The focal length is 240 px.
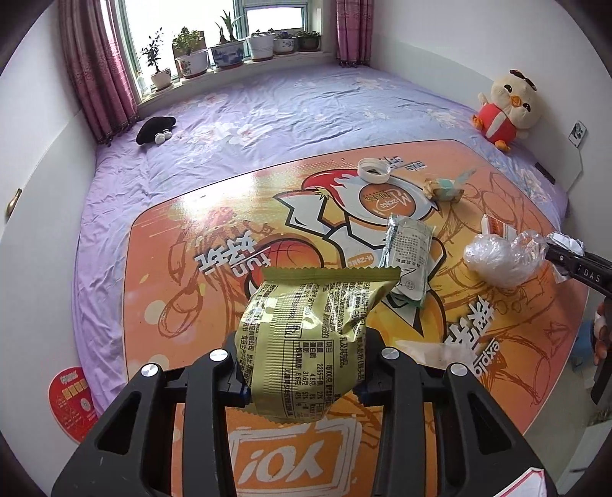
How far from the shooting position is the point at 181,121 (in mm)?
968

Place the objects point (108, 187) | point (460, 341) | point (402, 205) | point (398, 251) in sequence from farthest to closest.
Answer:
point (108, 187) → point (402, 205) → point (398, 251) → point (460, 341)

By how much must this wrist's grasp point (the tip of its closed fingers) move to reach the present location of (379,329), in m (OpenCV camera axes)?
(0.052, 0.019, 0.021)

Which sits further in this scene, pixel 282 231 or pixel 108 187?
pixel 108 187

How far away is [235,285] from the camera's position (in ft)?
0.574

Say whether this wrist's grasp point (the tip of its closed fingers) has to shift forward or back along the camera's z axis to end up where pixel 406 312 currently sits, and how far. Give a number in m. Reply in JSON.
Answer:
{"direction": "forward", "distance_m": 0.028}

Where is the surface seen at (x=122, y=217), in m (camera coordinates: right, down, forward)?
(-0.582, -0.108, 0.580)

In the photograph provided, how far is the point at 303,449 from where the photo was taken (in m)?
0.104

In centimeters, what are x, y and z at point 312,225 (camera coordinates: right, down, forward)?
(0.7, -2.4, 21.2)

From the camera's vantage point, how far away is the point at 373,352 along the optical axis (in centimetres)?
8.1

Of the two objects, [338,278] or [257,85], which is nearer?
[338,278]

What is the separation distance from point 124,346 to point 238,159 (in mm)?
718

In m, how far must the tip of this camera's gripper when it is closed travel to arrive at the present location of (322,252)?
0.072

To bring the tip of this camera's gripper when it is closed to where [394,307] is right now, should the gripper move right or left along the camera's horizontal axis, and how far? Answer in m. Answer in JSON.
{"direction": "right", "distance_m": 0.067}

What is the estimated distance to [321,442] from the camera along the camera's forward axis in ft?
0.349

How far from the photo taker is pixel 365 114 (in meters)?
0.937

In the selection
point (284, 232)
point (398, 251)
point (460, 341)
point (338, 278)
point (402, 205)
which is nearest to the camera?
point (338, 278)

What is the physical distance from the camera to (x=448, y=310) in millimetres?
157

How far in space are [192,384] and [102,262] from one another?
66.3cm

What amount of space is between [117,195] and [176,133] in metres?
0.433

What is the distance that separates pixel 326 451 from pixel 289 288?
0.353 feet

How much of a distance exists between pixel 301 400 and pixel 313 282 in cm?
4.6

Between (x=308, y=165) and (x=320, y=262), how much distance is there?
0.476 feet

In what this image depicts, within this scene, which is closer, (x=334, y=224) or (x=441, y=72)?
(x=334, y=224)

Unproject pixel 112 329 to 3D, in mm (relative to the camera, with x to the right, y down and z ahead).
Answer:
(-433, 177, 376)

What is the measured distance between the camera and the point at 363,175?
0.250 m

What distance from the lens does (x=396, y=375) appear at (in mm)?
65
